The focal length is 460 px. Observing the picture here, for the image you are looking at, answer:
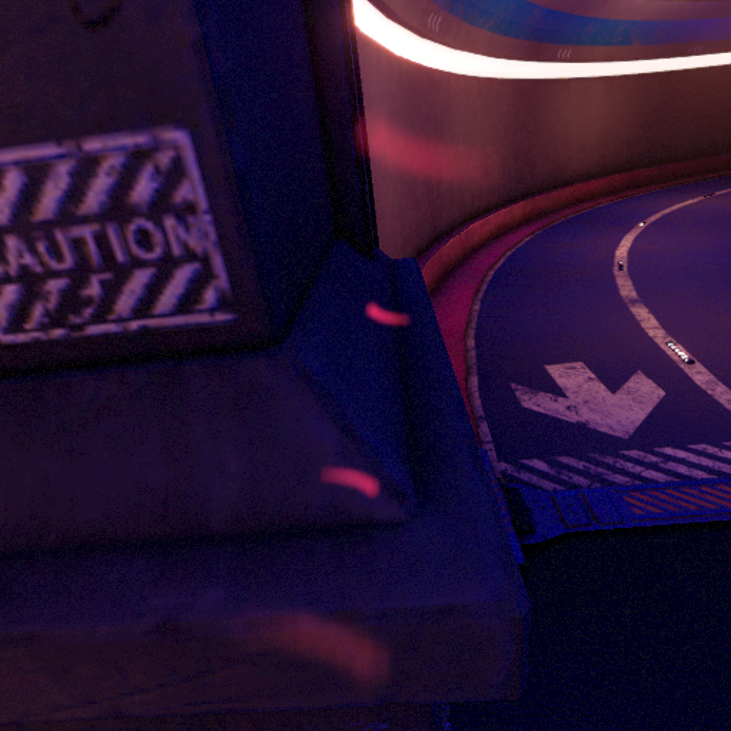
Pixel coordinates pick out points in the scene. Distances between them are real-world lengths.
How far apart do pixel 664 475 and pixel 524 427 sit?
8.21 feet

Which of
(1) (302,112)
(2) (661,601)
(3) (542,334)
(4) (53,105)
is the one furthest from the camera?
(3) (542,334)

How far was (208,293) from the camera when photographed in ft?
5.26

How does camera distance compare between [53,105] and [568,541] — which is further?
[568,541]

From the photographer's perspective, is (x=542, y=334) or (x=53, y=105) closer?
(x=53, y=105)

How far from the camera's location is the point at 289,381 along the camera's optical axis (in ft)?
5.33

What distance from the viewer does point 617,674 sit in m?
4.70

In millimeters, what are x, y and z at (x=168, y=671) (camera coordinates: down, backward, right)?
(935, -1360, -602)

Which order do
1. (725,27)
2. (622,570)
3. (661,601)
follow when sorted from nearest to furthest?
(661,601) → (622,570) → (725,27)

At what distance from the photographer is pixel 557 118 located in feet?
98.4

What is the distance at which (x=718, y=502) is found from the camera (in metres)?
6.57

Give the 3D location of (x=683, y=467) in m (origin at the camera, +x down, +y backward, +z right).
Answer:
(1.70, -7.46, 5.28)

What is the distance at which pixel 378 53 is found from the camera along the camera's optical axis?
12.4 metres

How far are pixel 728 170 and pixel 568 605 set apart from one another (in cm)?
4717

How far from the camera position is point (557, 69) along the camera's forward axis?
1149 inches

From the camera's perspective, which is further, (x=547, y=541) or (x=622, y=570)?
(x=547, y=541)

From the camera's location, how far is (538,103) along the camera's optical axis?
2822 cm

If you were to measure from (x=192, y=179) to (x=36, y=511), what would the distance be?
1248 millimetres

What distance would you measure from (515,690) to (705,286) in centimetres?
1766

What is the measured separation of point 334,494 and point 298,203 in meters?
1.45

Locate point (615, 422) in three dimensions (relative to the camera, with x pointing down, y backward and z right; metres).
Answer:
(1.14, -8.82, 4.88)

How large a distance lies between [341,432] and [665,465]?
8021 millimetres

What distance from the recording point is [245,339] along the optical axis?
1.69 m
